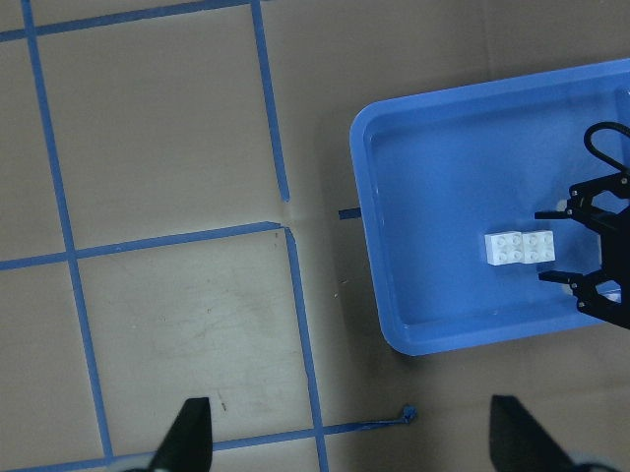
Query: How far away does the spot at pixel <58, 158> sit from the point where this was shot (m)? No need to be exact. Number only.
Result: 0.50
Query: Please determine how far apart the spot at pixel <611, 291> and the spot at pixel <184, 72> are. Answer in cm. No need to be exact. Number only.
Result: 51
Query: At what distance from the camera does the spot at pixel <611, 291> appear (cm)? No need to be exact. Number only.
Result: 48
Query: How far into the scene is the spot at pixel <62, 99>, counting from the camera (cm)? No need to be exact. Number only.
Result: 49
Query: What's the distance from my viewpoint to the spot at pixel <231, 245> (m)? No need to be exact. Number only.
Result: 0.50
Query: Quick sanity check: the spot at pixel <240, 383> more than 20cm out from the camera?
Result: yes
